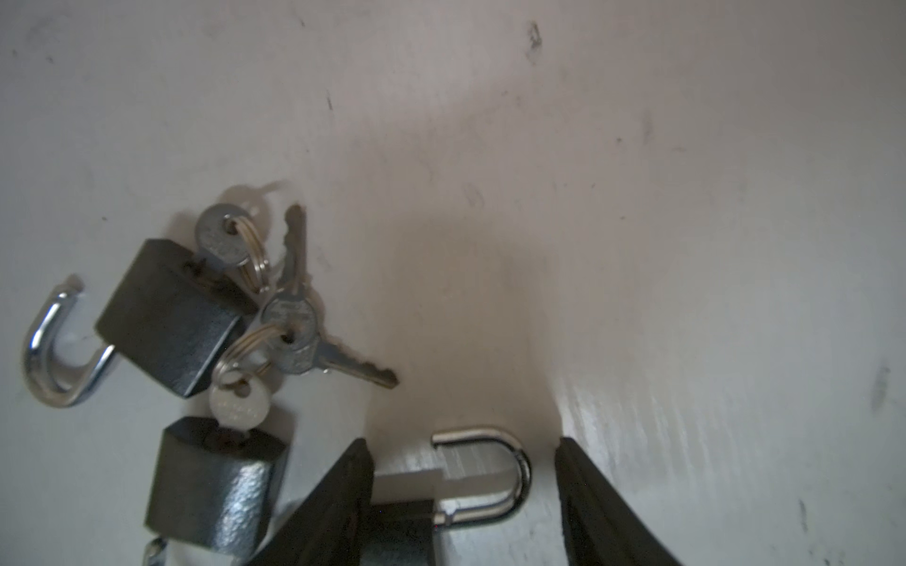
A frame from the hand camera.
- In the hand cam, gripper up or down to aim squarely at the open black padlock at <166, 319>?
- Up
- State whether the shut black padlock at <210, 485> appears left or right of the gripper.
- Left
- If I wanted my jaws lined up with the open black padlock at <166, 319>, how far would I slide sideways? No need to be exact.
- 0.08 m left
- If I'm looking through this camera, how far away is the open black padlock at <166, 319>? No need to be exact.
- About 0.08 m
